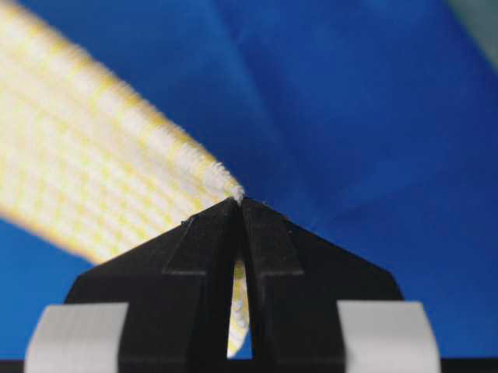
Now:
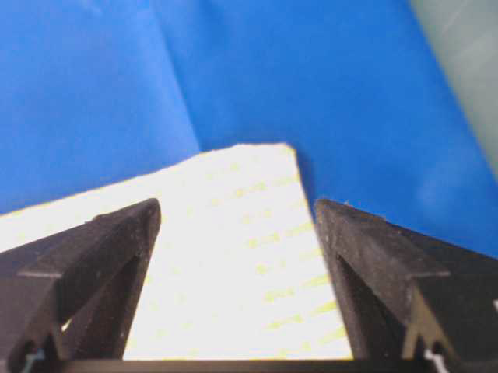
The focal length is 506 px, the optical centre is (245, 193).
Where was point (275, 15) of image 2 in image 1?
out of view
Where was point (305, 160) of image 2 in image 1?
out of view
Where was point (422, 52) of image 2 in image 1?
out of view
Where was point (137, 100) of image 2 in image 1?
out of view
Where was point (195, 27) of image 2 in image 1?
out of view
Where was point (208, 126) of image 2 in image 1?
out of view
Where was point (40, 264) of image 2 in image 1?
on the gripper
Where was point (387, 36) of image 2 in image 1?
out of view
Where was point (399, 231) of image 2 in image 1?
on the gripper
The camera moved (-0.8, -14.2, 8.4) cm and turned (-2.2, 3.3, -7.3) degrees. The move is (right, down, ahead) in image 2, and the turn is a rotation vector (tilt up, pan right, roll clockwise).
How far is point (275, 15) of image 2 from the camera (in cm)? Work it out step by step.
In image 1: out of view, so can't triangulate
Depth ≈ 30.9 cm
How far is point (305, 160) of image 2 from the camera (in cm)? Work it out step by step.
In image 1: out of view, so can't triangulate
Depth ≈ 28.2 cm
